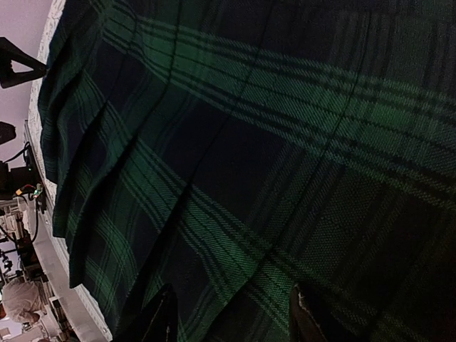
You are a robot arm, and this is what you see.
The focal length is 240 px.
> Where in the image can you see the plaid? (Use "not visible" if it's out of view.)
column 249, row 157
